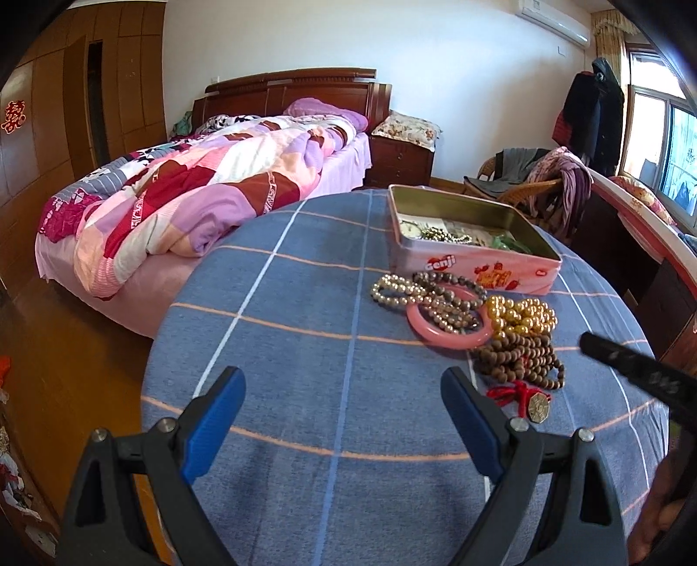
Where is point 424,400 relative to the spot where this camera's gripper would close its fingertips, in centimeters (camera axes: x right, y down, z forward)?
(5.5, 3.3, 2.8)

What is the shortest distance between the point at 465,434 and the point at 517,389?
109mm

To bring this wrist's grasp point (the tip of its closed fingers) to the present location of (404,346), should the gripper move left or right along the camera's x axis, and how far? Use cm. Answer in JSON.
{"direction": "right", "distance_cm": 4.7}

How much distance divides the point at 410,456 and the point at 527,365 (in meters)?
0.113

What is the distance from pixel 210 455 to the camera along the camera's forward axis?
68mm

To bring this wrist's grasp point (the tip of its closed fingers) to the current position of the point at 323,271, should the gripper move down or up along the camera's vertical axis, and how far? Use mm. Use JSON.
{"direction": "up", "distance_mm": 59}

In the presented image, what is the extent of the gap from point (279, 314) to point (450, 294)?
0.139 metres

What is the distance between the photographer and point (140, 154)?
122.4cm

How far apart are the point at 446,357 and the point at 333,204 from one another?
25.3 cm

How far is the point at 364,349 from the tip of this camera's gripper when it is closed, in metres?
0.061

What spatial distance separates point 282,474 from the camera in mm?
115

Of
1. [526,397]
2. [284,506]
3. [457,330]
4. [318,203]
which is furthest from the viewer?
[318,203]

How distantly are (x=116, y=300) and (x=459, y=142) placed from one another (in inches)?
102.69

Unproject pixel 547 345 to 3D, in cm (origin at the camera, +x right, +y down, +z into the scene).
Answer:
(17.1, 4.0, 16.9)

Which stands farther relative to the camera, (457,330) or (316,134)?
(316,134)

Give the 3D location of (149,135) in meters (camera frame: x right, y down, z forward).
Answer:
(-2.294, -1.938, 2.130)

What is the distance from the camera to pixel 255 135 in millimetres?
1123

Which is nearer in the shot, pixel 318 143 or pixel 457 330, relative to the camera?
pixel 457 330

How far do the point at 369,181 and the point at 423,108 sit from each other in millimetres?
872

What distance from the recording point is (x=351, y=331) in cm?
20.2

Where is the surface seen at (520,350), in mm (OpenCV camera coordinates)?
(136, 41, 165)

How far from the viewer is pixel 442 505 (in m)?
0.103

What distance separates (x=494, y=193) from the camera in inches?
42.16

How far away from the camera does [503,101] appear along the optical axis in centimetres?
153.7

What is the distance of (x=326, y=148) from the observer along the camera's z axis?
3.613 ft

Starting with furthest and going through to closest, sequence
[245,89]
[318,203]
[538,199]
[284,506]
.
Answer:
[245,89] > [538,199] > [318,203] > [284,506]

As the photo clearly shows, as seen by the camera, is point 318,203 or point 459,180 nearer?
point 318,203
